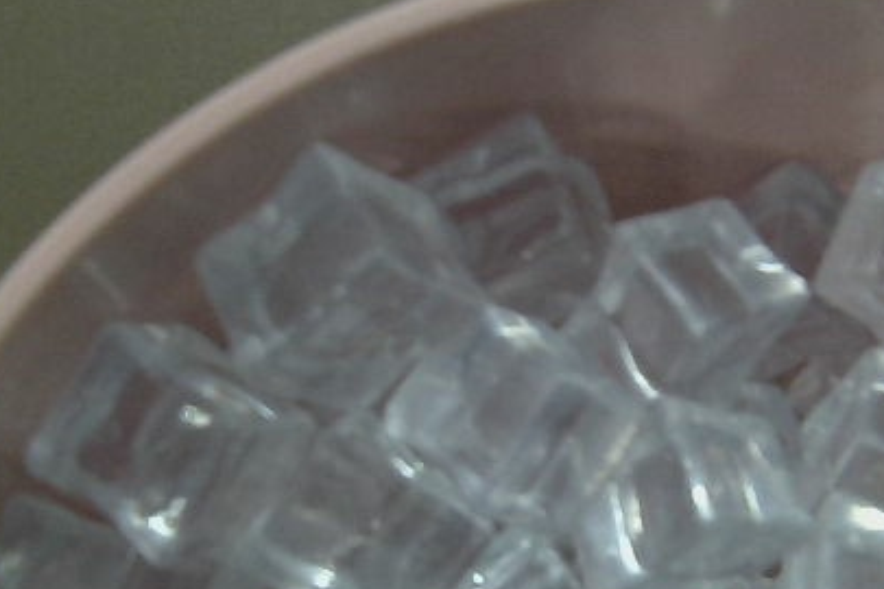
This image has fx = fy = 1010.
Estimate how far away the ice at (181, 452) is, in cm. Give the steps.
True span: about 2.9 cm
Edge pixels: (77, 376), (258, 509)
Apparent span = sqrt((258 - 77)^2 + (509 - 376)^2) = 225 px
Distance from the camera = focal length * true span / apparent span = 1010 * 2.9 / 225 = 13.0 cm
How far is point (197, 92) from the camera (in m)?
0.191
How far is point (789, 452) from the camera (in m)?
0.142
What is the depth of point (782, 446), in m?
0.142
